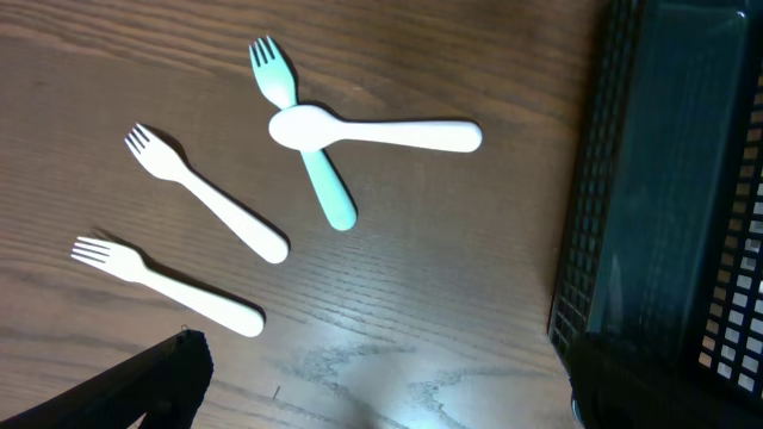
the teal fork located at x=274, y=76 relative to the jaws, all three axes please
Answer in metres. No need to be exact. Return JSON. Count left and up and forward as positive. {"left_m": 0.08, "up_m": 0.04, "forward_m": 0.23}
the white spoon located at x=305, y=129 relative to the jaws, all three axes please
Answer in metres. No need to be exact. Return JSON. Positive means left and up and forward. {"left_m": 0.06, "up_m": 0.00, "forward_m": 0.22}
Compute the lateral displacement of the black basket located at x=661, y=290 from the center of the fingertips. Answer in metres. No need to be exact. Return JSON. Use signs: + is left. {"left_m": -0.21}
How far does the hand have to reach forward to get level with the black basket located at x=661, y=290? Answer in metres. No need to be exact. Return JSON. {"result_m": 0.16}
